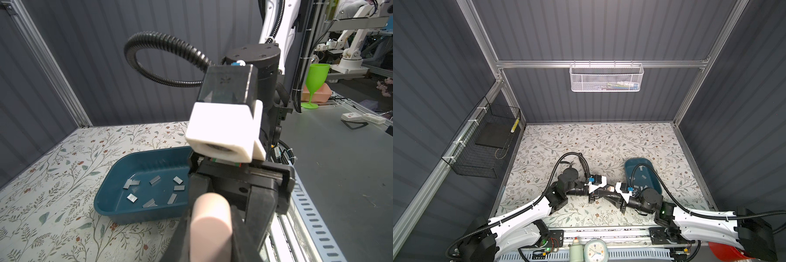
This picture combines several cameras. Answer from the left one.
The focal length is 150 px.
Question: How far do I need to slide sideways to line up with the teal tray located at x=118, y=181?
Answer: Left: 0.231 m.

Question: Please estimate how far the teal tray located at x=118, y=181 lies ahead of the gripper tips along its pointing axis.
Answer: Approx. 0.223 m.

